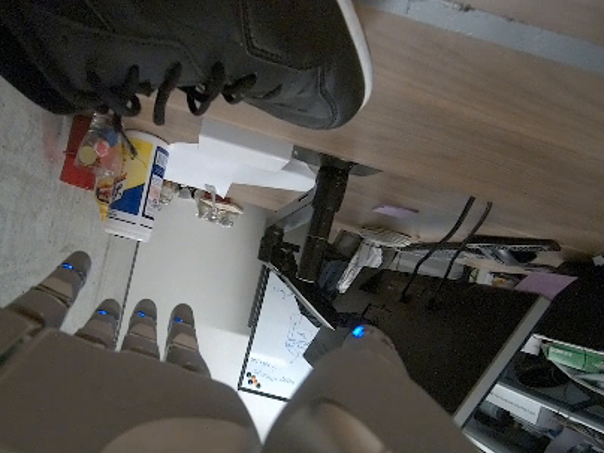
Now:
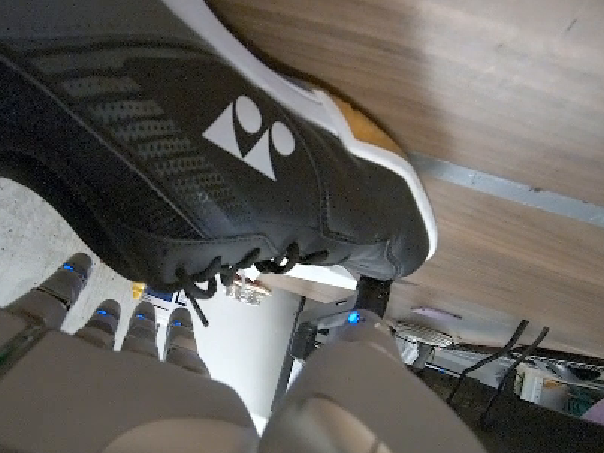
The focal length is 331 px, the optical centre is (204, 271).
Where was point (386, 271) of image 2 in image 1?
[323, 115]
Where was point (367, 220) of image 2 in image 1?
[293, 37]
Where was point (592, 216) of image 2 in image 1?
[517, 37]
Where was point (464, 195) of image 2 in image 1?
[401, 29]
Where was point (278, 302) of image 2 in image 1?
[251, 220]
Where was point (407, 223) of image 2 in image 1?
[337, 43]
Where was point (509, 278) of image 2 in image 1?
[451, 143]
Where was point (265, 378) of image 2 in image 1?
[240, 298]
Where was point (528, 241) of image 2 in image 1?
[464, 86]
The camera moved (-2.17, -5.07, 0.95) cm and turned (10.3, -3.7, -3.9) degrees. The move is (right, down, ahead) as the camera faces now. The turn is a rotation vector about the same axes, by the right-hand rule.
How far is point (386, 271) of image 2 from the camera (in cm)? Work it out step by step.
Match in image 1: (323, 115)
Lens distortion: small, but non-square pixels can throw off triangulation
Depth by eye: about 22.3 cm
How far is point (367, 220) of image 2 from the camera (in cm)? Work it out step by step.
Match in image 1: (293, 37)
Lens distortion: small, but non-square pixels can throw off triangulation
Depth by eye: about 17.3 cm
